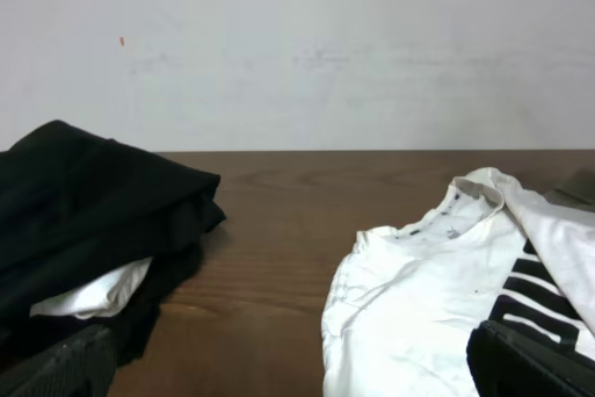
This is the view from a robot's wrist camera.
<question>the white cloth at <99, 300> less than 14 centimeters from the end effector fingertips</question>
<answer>no</answer>
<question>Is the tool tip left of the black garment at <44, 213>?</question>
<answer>no</answer>
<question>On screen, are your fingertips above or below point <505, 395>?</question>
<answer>above</answer>
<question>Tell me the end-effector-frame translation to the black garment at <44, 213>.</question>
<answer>18.1 centimeters left; 4.9 centimeters down; 17.1 centimeters forward</answer>
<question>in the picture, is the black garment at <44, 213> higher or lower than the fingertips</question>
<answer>higher</answer>
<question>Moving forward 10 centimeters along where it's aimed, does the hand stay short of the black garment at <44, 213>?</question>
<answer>yes</answer>
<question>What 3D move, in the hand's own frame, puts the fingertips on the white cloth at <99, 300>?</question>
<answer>12.6 centimeters left; 8.7 centimeters down; 12.1 centimeters forward</answer>
